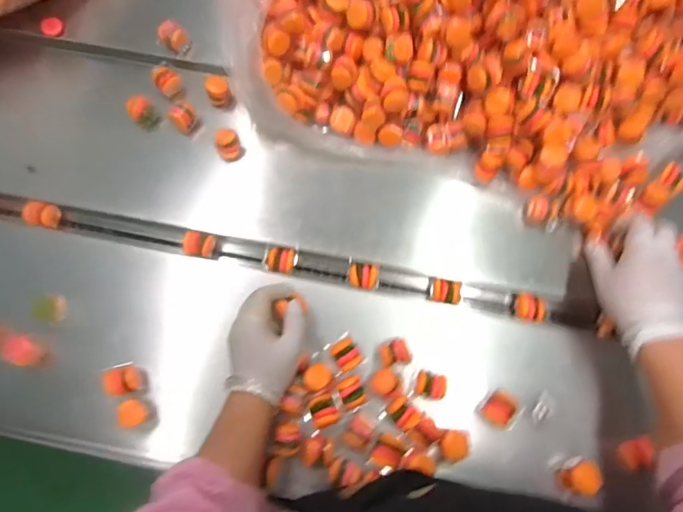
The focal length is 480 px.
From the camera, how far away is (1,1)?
0.613 metres

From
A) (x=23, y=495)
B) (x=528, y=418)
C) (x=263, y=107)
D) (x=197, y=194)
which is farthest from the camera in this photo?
(x=23, y=495)

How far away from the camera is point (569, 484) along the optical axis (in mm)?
496

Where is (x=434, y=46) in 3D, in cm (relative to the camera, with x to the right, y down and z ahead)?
(11.0, -24.7, 56.9)

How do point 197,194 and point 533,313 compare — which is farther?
point 197,194

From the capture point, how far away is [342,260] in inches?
23.18

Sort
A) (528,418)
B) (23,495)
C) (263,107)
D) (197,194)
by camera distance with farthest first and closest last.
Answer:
(23,495)
(197,194)
(263,107)
(528,418)

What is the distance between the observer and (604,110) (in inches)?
23.22

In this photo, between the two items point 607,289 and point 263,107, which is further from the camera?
point 263,107

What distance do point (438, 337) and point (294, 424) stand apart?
206 mm

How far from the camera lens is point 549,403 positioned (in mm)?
546

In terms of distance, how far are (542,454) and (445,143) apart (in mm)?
380

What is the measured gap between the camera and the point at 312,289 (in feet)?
1.879

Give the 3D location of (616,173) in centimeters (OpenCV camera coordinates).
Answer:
(33.8, -10.2, 59.5)

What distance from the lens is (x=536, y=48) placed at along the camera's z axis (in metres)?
0.581

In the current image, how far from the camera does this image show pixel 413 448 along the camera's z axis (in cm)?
50.7

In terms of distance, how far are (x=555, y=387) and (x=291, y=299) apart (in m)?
0.315

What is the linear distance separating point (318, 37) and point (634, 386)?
54.4 cm

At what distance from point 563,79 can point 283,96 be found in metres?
0.333

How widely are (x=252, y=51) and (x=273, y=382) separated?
376 millimetres

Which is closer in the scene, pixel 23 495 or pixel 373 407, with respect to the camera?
pixel 373 407

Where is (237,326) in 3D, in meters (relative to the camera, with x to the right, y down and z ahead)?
(-0.109, 0.075, 0.511)

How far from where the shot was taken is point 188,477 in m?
0.391
